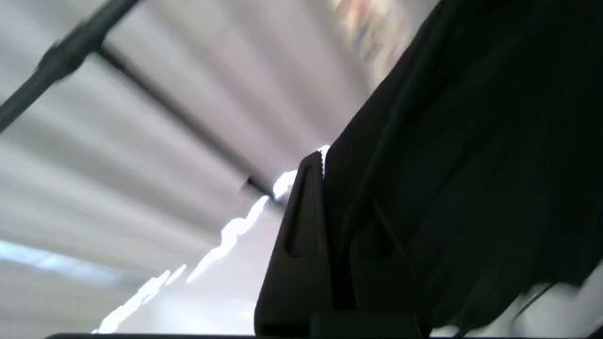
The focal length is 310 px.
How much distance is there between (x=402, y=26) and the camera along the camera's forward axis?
20.91 inches

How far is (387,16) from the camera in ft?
1.708

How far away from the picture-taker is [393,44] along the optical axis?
1.859ft
